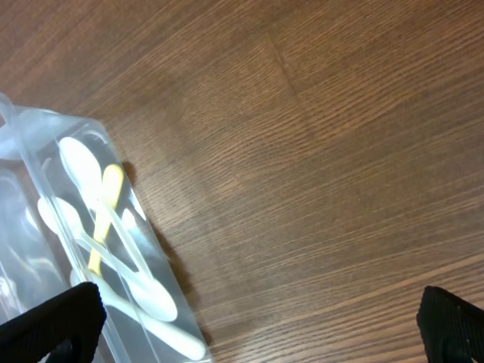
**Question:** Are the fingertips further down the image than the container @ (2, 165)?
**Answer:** yes

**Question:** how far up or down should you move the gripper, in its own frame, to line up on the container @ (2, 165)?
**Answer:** 6.2 cm down

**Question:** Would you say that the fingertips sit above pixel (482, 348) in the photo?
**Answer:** yes

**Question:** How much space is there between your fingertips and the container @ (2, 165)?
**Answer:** 39.0 cm

